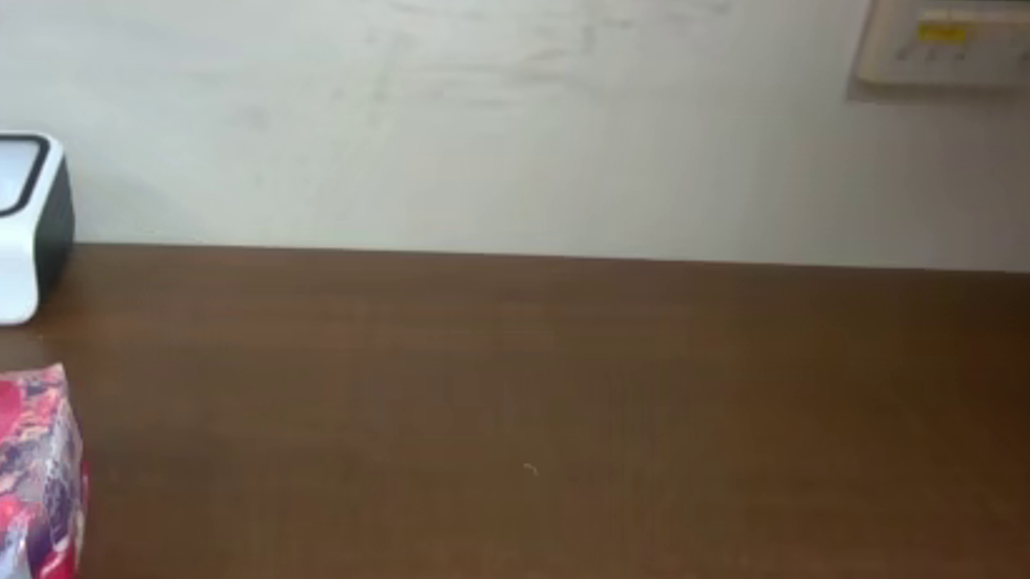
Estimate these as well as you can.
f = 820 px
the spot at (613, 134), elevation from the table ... 97 mm
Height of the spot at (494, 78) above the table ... 133 mm
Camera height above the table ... 244 mm
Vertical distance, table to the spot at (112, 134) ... 84 mm
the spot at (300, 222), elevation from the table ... 20 mm
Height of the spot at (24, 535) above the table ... 56 mm
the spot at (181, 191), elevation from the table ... 43 mm
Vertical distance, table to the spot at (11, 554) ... 54 mm
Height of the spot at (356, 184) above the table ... 52 mm
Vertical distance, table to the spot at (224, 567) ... 0 mm
